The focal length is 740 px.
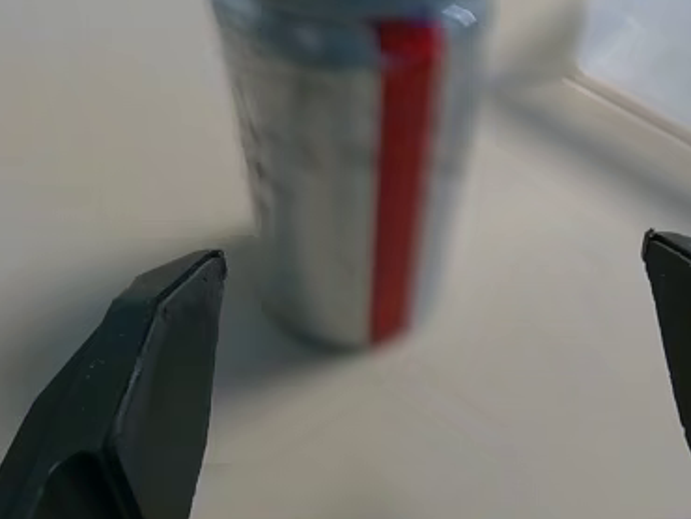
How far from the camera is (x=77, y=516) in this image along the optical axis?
8.0 centimetres

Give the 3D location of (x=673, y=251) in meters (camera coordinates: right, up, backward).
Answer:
(0.051, 0.001, -0.112)

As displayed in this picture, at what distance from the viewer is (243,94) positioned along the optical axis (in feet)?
0.409

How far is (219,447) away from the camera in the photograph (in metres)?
0.182

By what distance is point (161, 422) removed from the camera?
0.094 m

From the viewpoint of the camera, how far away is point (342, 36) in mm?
106

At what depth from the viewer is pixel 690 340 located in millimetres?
107

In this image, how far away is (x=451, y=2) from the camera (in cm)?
10.7

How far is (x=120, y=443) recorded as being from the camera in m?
0.080

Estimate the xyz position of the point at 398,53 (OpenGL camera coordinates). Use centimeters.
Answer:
(0.8, 3.1, -10.8)

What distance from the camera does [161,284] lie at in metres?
0.106
